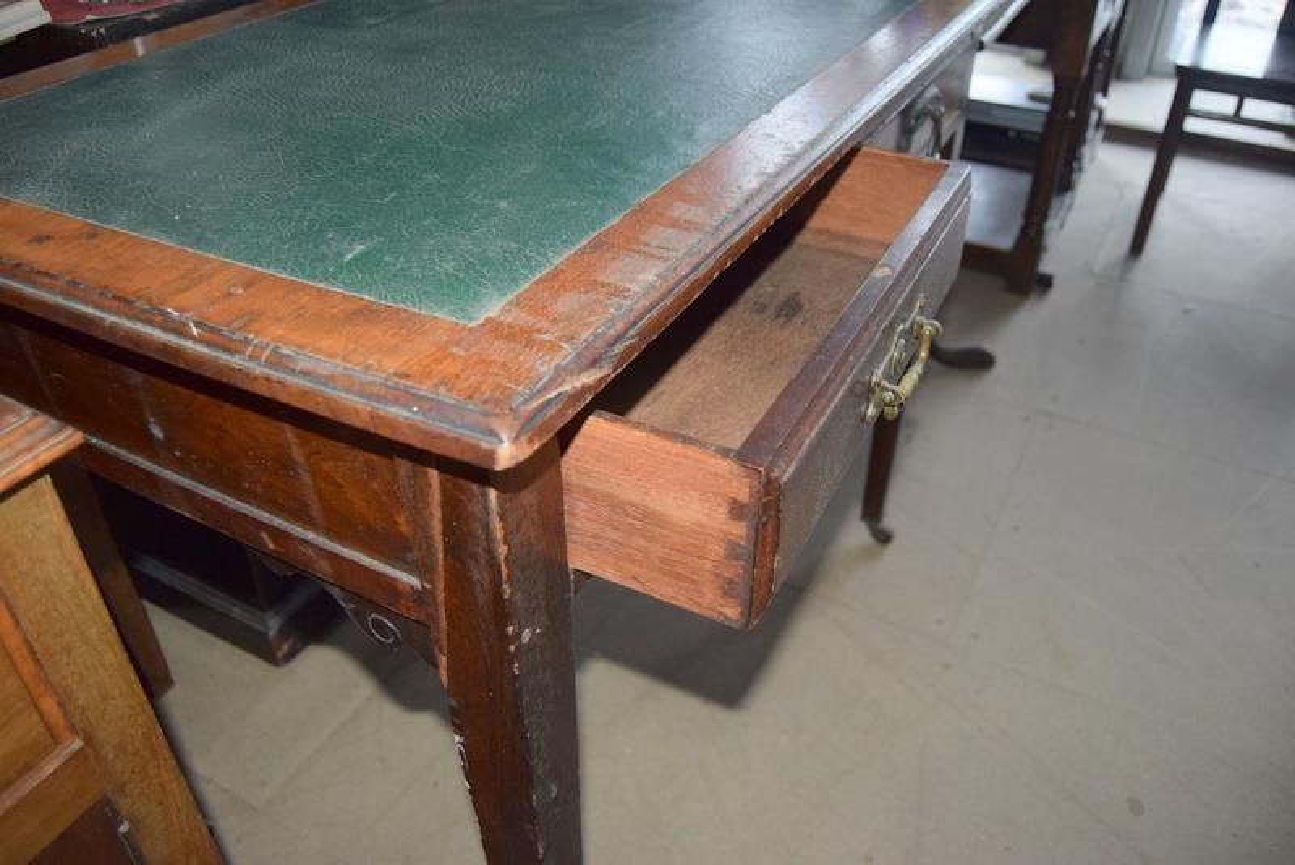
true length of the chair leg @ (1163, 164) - 0.38 meters
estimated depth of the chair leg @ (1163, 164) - 3.17 meters
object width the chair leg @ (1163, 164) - 0.03 meters
